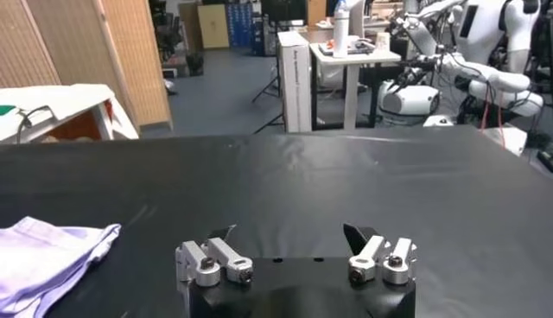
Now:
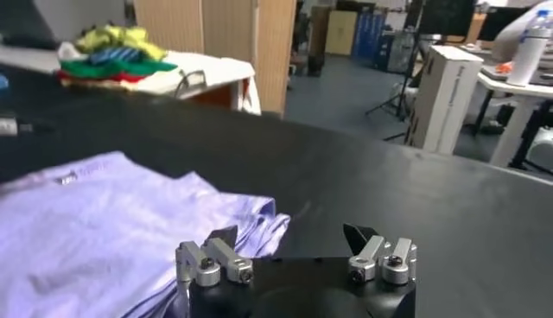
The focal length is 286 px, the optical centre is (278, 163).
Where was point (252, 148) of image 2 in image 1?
[112, 172]
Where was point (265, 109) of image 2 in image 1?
[150, 121]
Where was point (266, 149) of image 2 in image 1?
[126, 169]
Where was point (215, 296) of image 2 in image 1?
on the gripper
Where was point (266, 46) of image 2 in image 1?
[130, 57]
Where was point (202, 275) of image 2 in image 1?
on the gripper
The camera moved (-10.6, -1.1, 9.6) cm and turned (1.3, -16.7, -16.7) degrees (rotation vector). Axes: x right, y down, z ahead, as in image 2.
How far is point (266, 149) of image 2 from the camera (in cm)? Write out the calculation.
Match in image 1: (126, 169)
Lens distortion: small
Corrected for the turn = (126, 169) rotated by (-1.3, 16.7, 16.7) degrees = (223, 146)
Shift in x = 223 − 266 = -43 px
Pixels from centre = 223 − 278 = -55 px
Depth = (focal length × move right − pixels from centre × move ahead) / shift = (286 × (-10.6) − (-55) × 9.6) / (-43) = (-3031.6 − (-528)) / (-43) = -2503.6 / (-43) = 58.2 cm
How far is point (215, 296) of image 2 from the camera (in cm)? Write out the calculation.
Match in image 1: it moves with the camera, so can't triangulate
Depth ≈ 13.4 cm
